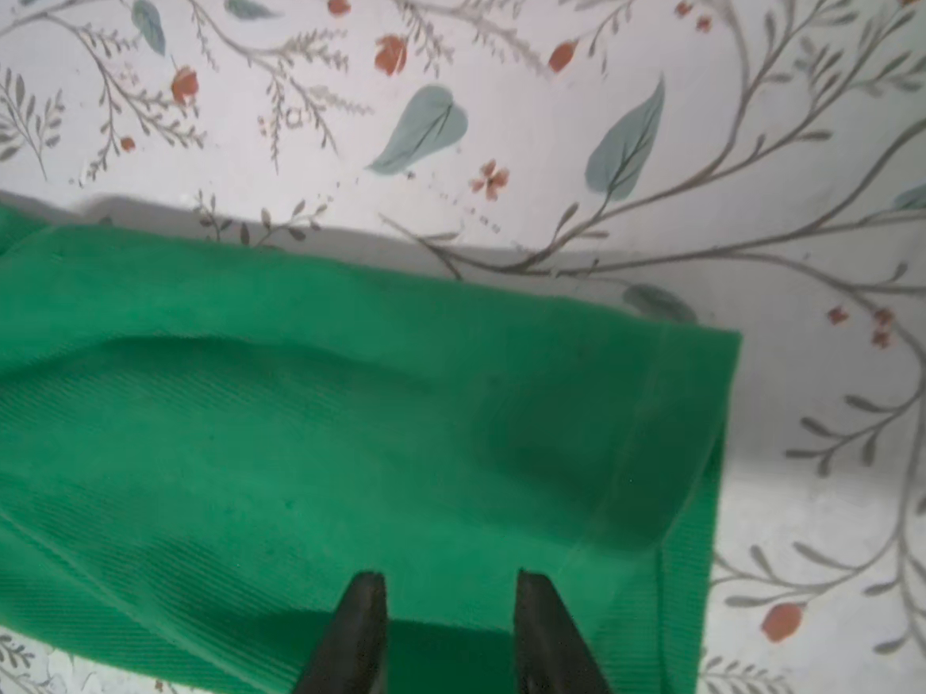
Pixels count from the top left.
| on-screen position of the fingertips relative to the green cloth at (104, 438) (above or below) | below |
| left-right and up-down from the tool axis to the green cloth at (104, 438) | left 10.5 cm, then down 2.1 cm |
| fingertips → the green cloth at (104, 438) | 12.7 cm |
